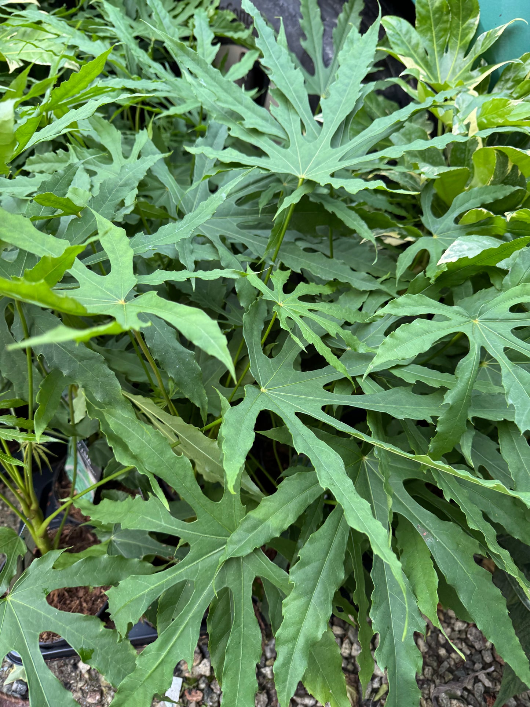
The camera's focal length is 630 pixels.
The white plastic plant tag seen at column 82, row 469 lies at a distance from the green palmate leaf seen at column 298, row 112 of about 50 cm.
Along its longest axis, the green palmate leaf seen at column 298, row 112 measures 36 cm.
From the look of it, the green palmate leaf seen at column 298, row 112 is 73 cm from the camera.
